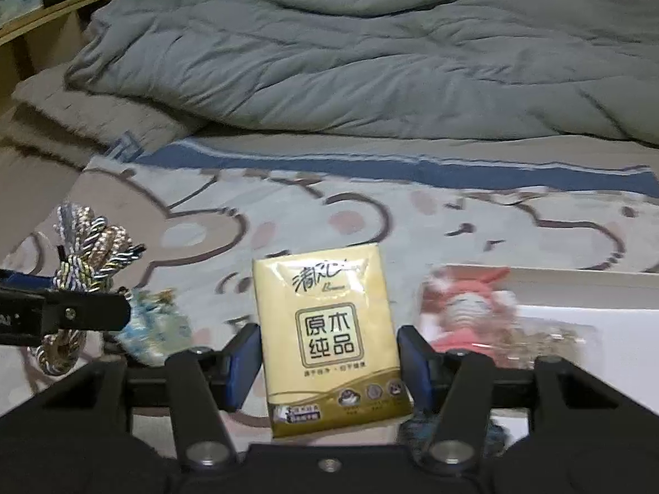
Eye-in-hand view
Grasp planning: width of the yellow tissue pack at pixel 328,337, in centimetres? Approx. 4.3 cm
